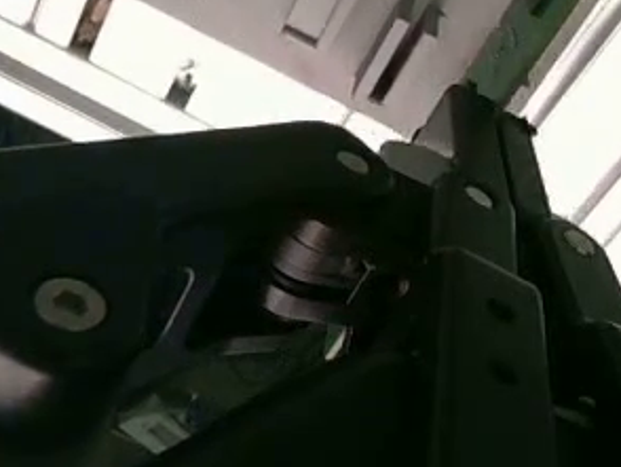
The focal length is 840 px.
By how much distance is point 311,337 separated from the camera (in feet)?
0.375

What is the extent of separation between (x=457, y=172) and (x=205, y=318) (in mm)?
47

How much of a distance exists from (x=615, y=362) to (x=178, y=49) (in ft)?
0.830

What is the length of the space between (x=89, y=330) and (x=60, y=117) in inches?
11.11

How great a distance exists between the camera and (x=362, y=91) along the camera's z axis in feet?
0.923

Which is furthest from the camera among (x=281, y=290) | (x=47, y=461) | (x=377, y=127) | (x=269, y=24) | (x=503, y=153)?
(x=377, y=127)

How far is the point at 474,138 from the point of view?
14.7cm

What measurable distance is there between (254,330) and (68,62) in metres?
0.245

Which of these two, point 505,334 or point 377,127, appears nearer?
point 505,334

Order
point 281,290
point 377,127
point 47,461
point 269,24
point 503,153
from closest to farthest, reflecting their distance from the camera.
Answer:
point 47,461 → point 281,290 → point 503,153 → point 269,24 → point 377,127

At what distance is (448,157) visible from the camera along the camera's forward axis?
0.463 ft

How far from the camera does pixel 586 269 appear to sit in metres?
0.121

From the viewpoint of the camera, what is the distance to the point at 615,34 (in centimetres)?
28.4

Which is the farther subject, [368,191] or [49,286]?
[368,191]

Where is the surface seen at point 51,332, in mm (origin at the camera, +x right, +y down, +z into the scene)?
(-22, 8, 75)

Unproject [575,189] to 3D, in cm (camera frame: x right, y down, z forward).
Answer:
(10.6, -1.8, 32.3)

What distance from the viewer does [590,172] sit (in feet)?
1.042

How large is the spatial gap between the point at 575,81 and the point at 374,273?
0.209m

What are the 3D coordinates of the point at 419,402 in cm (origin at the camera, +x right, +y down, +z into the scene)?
(1.1, 1.7, 8.3)

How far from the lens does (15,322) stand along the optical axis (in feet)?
0.245

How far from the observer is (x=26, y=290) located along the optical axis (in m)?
0.078

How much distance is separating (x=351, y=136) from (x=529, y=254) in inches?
1.28

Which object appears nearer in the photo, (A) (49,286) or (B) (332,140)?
(A) (49,286)
